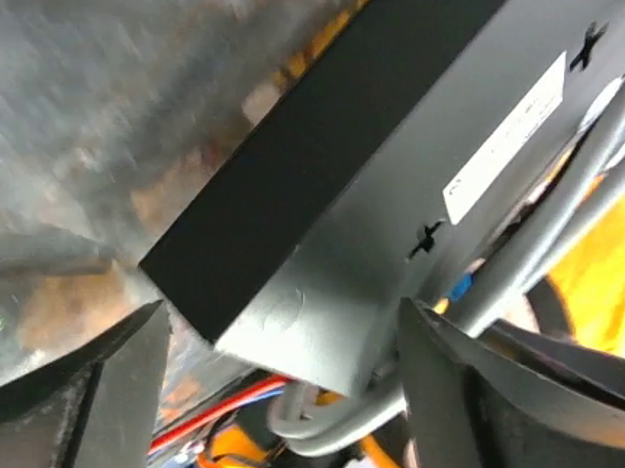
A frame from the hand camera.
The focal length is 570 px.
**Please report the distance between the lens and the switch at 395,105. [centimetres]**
11.1 centimetres, roughly.

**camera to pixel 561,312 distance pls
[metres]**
0.636 metres, roughly.

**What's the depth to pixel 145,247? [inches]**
Maybe 5.5 inches.

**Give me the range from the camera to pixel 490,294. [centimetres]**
The depth is 16.6 centimetres.

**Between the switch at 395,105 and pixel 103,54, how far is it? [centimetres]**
roughly 5.6 centimetres

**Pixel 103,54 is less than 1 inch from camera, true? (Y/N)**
N

